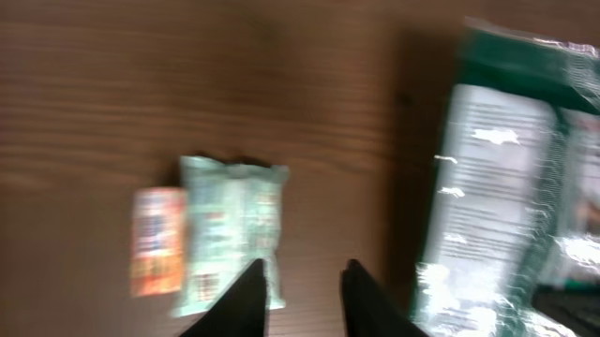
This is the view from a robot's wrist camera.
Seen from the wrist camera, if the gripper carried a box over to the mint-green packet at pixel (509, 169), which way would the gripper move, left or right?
right
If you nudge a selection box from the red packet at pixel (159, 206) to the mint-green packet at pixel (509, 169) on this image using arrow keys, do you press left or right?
right
